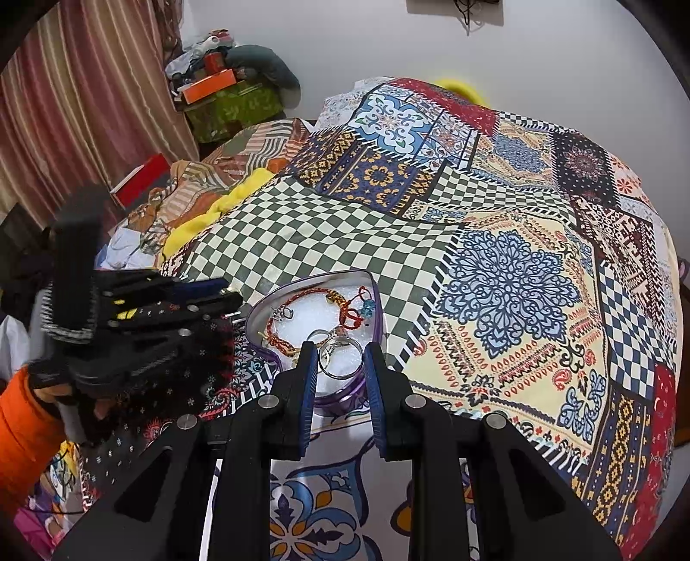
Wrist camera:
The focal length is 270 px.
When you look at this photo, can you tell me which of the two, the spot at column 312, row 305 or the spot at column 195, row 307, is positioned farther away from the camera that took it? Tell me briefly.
The spot at column 312, row 305 is more distant.
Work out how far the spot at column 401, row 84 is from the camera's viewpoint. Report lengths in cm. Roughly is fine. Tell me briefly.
Roughly 43 cm from the viewpoint.
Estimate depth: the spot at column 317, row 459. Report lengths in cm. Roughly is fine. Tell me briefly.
The spot at column 317, row 459 sits about 13 cm away.
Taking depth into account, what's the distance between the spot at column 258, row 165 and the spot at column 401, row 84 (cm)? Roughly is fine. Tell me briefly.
It comes to 52 cm.
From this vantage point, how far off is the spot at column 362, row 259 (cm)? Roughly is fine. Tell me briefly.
24 cm from the camera.
